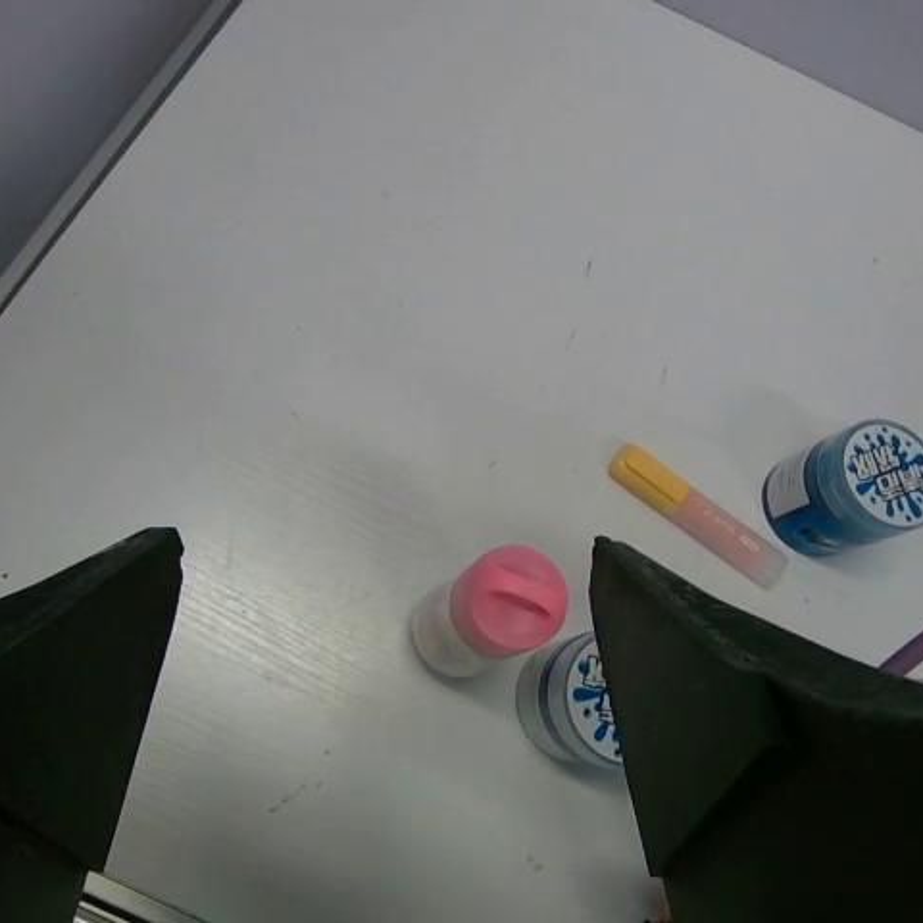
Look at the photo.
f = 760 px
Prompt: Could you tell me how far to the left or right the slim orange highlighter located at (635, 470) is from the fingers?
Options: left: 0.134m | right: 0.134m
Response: right: 0.134m

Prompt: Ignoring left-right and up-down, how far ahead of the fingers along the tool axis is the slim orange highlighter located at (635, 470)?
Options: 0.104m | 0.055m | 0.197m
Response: 0.197m

